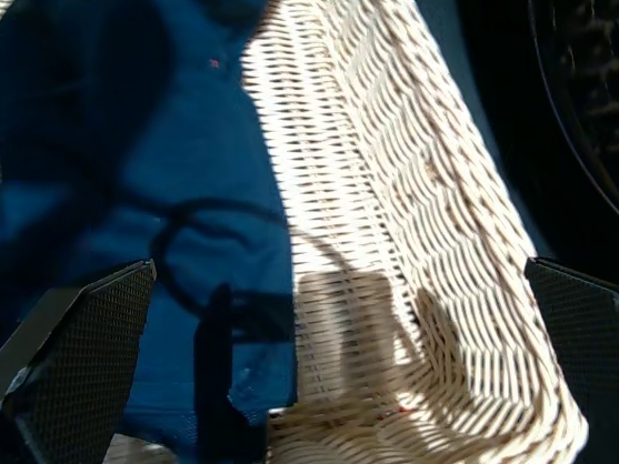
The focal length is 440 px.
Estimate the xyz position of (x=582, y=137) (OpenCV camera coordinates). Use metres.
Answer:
(0.145, -0.050, 0.231)

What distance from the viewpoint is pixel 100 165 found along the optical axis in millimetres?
195

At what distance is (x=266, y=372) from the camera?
0.643 ft

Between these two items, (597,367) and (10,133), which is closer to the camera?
(597,367)

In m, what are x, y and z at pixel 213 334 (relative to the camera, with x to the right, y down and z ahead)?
(-0.042, 0.046, 0.192)

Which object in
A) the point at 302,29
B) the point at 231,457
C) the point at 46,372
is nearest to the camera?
the point at 46,372

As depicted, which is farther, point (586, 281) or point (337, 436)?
point (337, 436)

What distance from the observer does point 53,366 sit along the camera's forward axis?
65mm

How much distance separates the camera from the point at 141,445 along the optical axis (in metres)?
0.18

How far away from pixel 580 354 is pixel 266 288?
13.9 cm

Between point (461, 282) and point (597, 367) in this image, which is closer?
point (597, 367)

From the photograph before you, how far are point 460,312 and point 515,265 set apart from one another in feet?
0.12

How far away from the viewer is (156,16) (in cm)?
21.7

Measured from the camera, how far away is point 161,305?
0.19m

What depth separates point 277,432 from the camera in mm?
209

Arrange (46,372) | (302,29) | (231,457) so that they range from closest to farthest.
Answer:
(46,372)
(231,457)
(302,29)

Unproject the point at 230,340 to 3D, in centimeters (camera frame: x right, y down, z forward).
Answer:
(-3.5, 4.8, 19.4)

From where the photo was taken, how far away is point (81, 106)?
20.2cm

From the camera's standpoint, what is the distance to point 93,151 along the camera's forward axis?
0.646ft

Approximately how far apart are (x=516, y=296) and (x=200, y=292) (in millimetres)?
134

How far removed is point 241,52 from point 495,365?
21.1cm
